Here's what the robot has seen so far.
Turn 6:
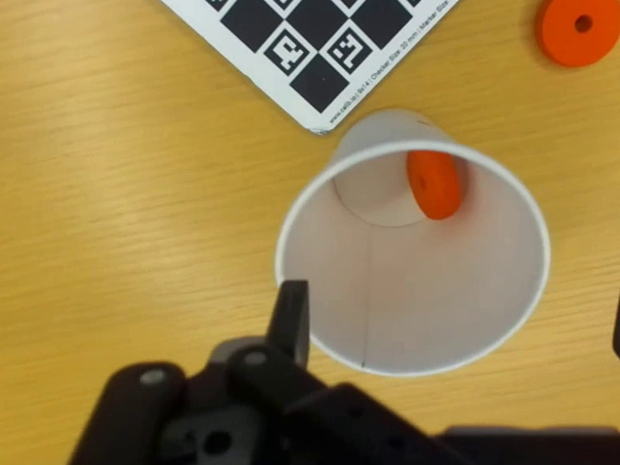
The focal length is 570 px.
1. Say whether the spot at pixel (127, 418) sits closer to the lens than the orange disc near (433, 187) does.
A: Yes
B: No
A
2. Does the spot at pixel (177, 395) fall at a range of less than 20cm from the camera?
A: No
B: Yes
B
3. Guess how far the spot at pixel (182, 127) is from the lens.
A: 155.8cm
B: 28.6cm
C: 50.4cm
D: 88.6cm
B
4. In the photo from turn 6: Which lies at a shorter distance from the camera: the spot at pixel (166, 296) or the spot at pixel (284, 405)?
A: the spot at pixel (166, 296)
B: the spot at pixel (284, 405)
B
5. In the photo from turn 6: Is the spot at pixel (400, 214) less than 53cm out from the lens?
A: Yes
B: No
A
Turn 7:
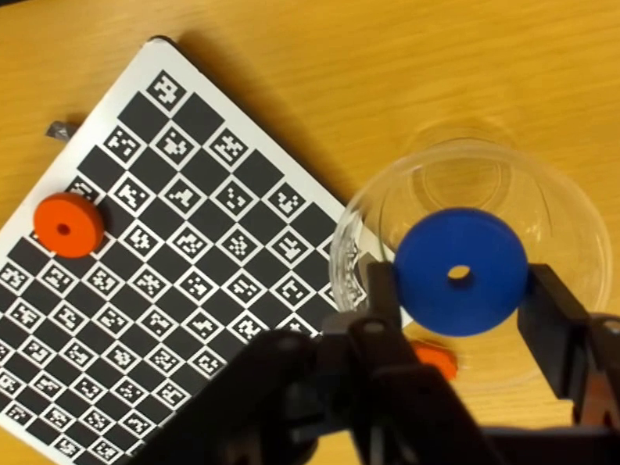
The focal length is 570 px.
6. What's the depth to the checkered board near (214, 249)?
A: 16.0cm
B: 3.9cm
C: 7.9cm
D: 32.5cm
D
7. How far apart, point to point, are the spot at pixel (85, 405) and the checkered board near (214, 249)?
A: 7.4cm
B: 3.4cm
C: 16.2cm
C
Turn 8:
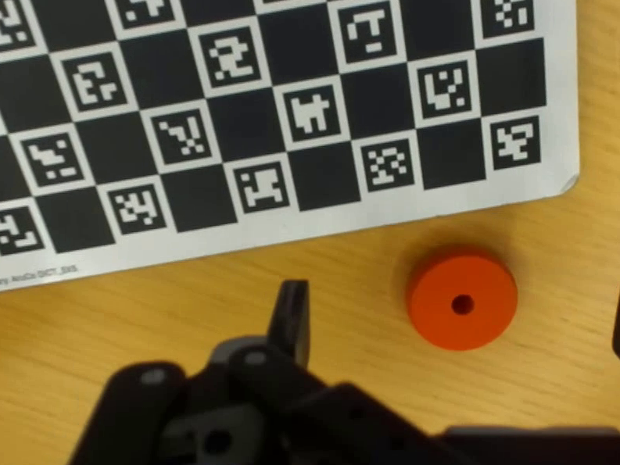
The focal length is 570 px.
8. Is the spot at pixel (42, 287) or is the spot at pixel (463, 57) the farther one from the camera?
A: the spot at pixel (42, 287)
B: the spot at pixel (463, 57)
A
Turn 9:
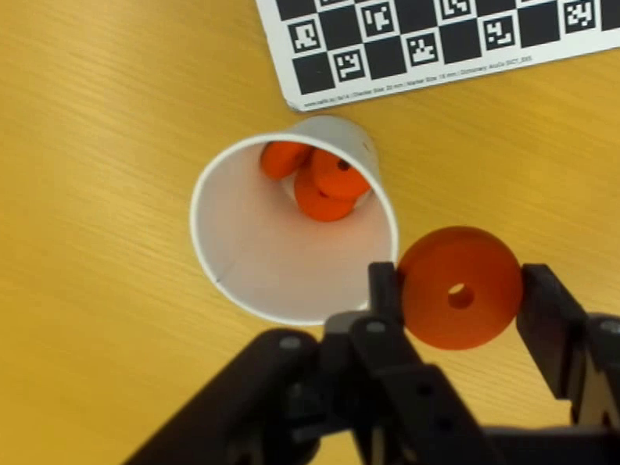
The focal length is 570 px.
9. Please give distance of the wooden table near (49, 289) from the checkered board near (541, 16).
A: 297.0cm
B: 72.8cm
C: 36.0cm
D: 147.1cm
C
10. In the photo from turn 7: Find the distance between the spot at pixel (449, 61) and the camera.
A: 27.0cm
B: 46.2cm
A
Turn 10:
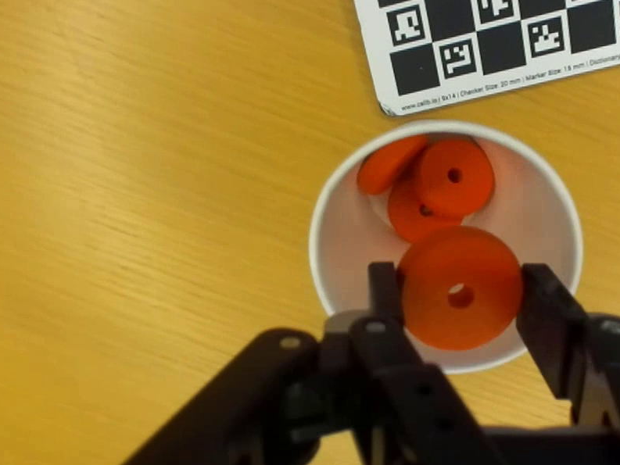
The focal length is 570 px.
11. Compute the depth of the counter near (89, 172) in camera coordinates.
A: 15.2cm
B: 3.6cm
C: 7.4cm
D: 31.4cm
D
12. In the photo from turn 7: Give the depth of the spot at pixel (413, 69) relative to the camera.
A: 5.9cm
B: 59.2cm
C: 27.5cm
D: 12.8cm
C
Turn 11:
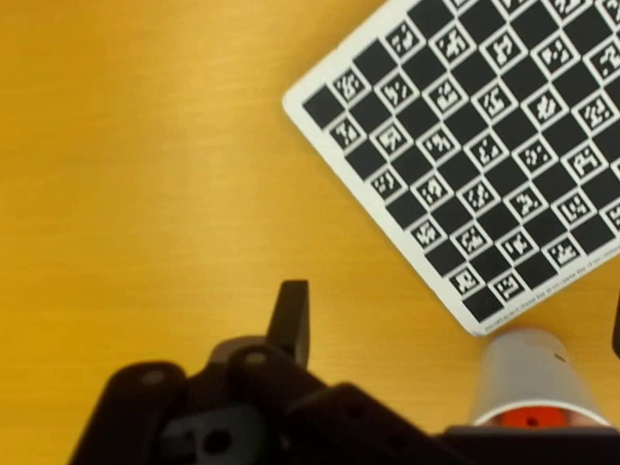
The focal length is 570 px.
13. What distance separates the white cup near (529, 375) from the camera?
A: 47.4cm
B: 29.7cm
B
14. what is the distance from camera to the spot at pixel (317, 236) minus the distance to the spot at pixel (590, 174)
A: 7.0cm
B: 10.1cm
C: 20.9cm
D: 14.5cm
A
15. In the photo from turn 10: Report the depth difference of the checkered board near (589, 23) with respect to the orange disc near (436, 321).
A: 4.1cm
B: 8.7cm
B
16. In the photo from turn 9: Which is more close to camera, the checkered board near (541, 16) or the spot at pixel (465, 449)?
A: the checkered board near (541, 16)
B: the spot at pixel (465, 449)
B
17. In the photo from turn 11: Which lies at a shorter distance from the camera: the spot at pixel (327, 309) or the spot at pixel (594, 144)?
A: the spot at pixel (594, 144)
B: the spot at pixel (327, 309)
A
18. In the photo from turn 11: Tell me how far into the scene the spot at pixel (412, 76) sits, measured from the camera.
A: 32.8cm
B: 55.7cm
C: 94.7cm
A
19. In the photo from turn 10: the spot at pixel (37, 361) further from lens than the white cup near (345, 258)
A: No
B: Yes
B
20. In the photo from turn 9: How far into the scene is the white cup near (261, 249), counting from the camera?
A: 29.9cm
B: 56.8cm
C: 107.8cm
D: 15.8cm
A
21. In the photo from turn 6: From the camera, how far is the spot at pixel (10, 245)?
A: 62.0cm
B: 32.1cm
B
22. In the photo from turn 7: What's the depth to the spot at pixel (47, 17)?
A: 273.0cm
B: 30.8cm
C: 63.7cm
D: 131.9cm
B
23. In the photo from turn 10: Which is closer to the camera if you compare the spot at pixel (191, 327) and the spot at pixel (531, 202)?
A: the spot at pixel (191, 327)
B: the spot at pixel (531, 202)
B
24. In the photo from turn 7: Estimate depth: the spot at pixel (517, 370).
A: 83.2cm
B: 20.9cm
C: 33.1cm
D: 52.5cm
C
